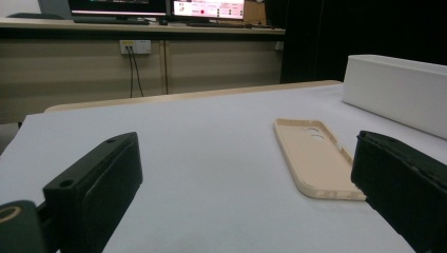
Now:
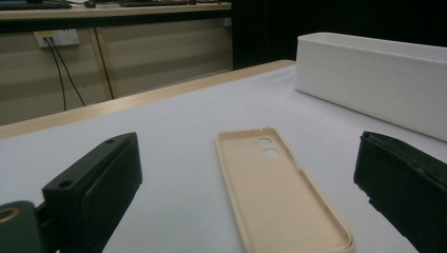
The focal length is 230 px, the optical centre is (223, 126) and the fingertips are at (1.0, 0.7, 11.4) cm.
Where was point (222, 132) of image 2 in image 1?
[279, 118]
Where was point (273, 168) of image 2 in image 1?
[319, 146]
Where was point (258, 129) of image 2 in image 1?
[308, 120]
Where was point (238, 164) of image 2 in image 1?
[291, 140]
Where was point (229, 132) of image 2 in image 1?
[284, 119]
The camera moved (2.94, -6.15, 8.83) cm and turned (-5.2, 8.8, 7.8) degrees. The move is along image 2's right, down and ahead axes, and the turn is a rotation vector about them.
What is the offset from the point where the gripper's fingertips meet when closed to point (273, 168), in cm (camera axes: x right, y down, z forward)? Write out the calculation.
Match in image 1: (319, 146)
Lens distortion: small
With the camera's turn undone = (319, 146) rotated by (5.2, -8.8, -7.8) degrees = (280, 114)
Parallax in y = 114 − 168 = -54 px
Pixels from centre = 114 − 126 = -12 px
Depth = (focal length × move down − pixels from centre × move ahead) / parallax = (230 × (-6.15) − (-12) × 8.83) / (-54) = (-1414.5 − (-105.96)) / (-54) = -1308.54 / (-54) = 24.2 cm
Right of the camera = (x − centre x) × depth / focal length = (273 − 223) × 24.2 / 230 = 5.3 cm
Down from the camera = (y − centre y) × depth / focal length = (168 − 126) × 24.2 / 230 = 4.4 cm
Offset = (right, down, depth) − fingertips = (5.3, 4.4, 24.2) − (1.0, 0.7, 11.4) = (4.3, 3.7, 12.8) cm
Between the fingers? no
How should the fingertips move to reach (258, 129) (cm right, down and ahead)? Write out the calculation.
Match in image 1: (308, 120)
Lens distortion: small
With the camera's turn undone = (308, 120) rotated by (5.2, -8.8, -7.8) degrees = (267, 91)
Parallax in y = 91 − 129 = -38 px
Pixels from centre = 91 − 126 = -35 px
Depth = (focal length × move down − pixels from centre × move ahead) / parallax = (230 × (-6.15) − (-35) × 8.83) / (-38) = (-1414.5 − (-309.05)) / (-38) = -1105.45 / (-38) = 29.1 cm
Right of the camera = (x − centre x) × depth / focal length = (258 − 223) × 29.1 / 230 = 4.4 cm
Down from the camera = (y − centre y) × depth / focal length = (129 − 126) × 29.1 / 230 = 0.4 cm
Offset = (right, down, depth) − fingertips = (4.4, 0.4, 29.1) − (1.0, 0.7, 11.4) = (3.4, -0.3, 17.7) cm
Between the fingers? no
